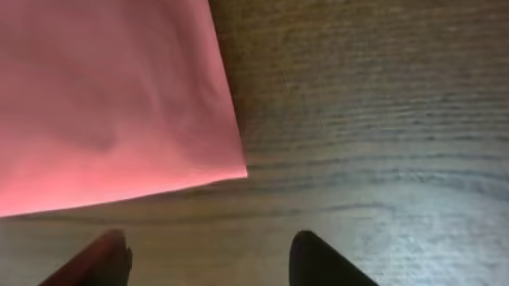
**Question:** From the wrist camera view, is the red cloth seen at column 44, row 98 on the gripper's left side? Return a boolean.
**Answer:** True

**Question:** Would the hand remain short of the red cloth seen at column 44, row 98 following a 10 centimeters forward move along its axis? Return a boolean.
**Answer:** False

